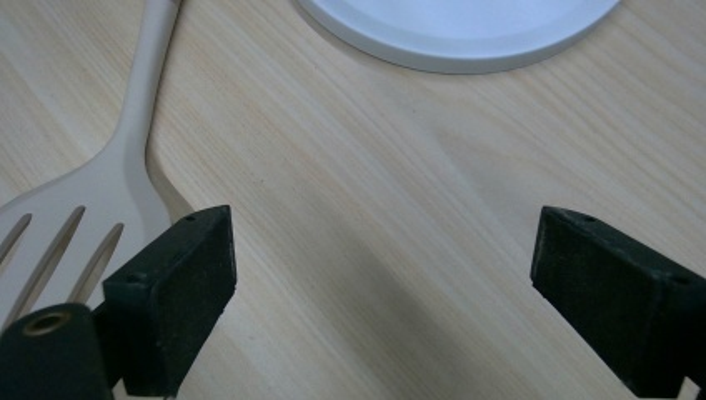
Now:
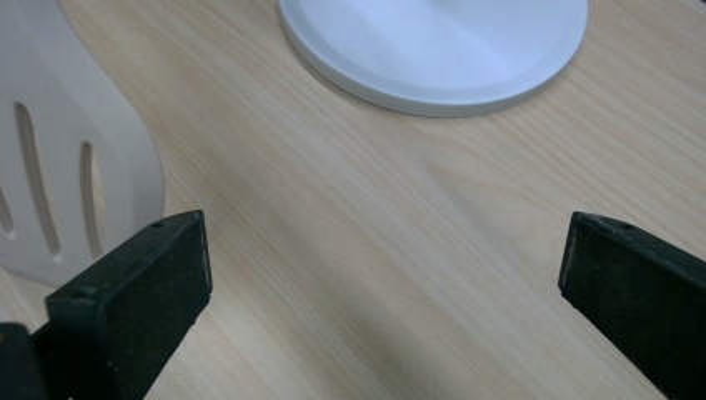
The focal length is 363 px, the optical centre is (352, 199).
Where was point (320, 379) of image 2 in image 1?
[307, 361]
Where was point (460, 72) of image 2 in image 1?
[481, 18]
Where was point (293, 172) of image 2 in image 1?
[284, 138]
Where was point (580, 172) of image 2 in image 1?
[617, 141]
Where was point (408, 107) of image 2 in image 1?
[417, 62]
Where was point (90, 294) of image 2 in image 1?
on the gripper
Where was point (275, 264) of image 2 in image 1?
[263, 239]
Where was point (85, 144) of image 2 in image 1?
moved
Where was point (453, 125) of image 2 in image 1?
[469, 83]
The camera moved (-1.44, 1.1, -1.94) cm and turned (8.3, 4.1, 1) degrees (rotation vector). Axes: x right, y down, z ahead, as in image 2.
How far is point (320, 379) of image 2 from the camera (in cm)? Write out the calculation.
In image 1: (307, 361)
Lens distortion: small
Without the rotation = (307, 361) rotated by (-8.3, -4.1, -1) degrees = (279, 433)
Parallax in y = 433 - 379 = 54 px
Pixels from centre = 433 - 199 = 234 px
Depth = (focal length * move down - pixels from centre * move ahead) / parallax = (363 * 1.1 - 234 * (-1.94)) / 54 = (399.3 - (-453.96)) / 54 = 853.26 / 54 = 15.8 cm
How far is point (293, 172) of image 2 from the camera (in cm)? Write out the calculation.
In image 1: (284, 138)
Lens distortion: small
Without the rotation = (284, 138) rotated by (-8.3, -4.1, -1) degrees = (257, 192)
Parallax in x = 257 - 293 = -36 px
Pixels from centre = 257 - 352 = -95 px
Depth = (focal length * move right - pixels from centre * move ahead) / parallax = (363 * (-1.44) - (-95) * (-1.94)) / (-36) = (-522.72 - 184.3) / (-36) = -707.02 / (-36) = 19.6 cm
